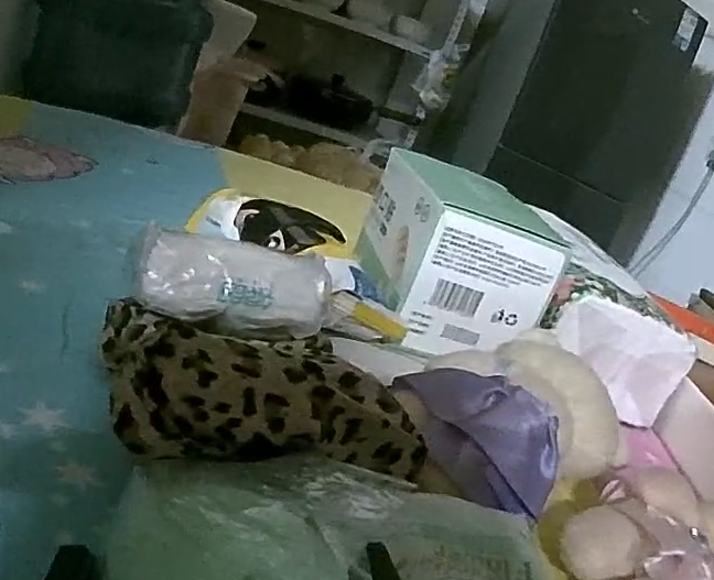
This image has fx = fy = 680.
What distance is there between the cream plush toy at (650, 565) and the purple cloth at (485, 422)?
6.5 centimeters
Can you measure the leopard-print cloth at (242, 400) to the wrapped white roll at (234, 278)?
4.6 centimeters
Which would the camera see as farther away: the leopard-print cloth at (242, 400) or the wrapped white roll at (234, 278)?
the wrapped white roll
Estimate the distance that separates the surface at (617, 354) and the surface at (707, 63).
235.2 centimeters
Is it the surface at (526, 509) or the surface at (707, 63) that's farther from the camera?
the surface at (707, 63)
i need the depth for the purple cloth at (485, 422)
19.0 centimeters
